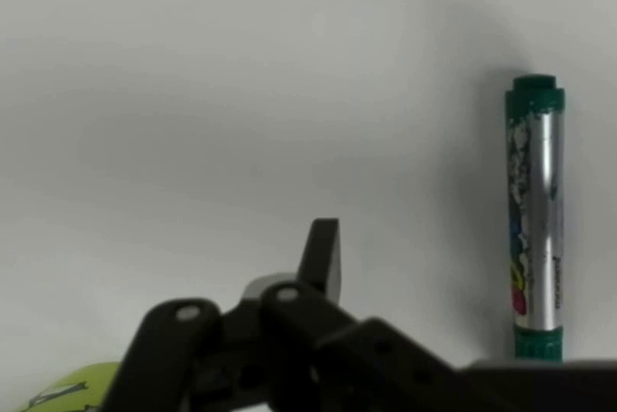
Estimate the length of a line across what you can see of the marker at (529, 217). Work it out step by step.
Actual size: about 1.8 cm
Edge pixels: (508, 217), (563, 217)
Size in pixels = 563 - 508 = 55 px
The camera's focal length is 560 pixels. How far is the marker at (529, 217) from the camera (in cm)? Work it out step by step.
Depth = focal length * actual size / size in pixels = 560 * 1.8 / 55 = 18.3 cm
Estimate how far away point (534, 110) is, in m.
0.18
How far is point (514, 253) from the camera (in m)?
0.20
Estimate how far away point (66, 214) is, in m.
0.22
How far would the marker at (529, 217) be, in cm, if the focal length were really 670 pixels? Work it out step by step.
Depth = focal length * actual size / size in pixels = 670 * 1.8 / 55 = 21.9 cm
